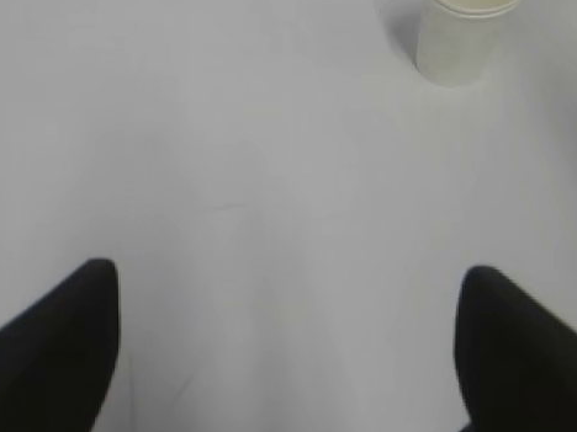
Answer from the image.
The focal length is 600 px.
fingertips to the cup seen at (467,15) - 341 millimetres
